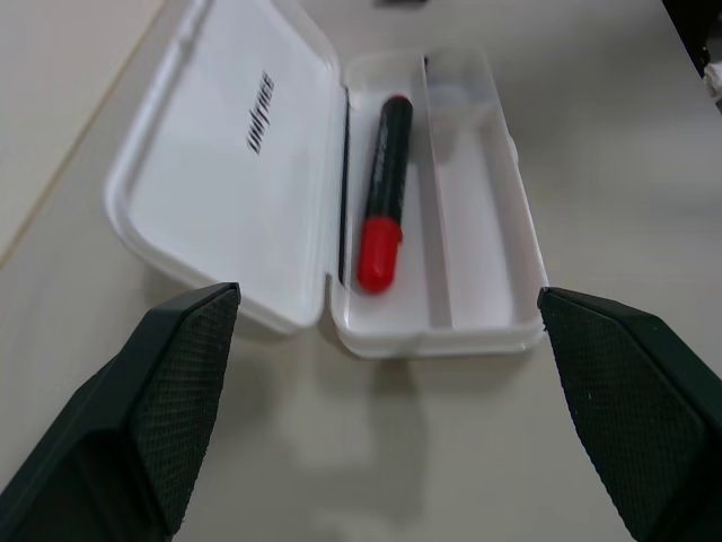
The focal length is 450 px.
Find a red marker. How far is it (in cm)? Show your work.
Location: (384, 208)
Edge pixels: (368, 193), (402, 196)
Span in the image = sqrt((402 - 368)^2 + (196 - 193)^2) = 34 px
Real span: about 1.6 cm
Depth = focal length * real span / span in the image = 450 * 1.6 / 34 = 21.2 cm
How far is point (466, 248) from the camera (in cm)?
19.4
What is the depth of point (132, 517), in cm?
6.3
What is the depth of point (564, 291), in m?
0.098
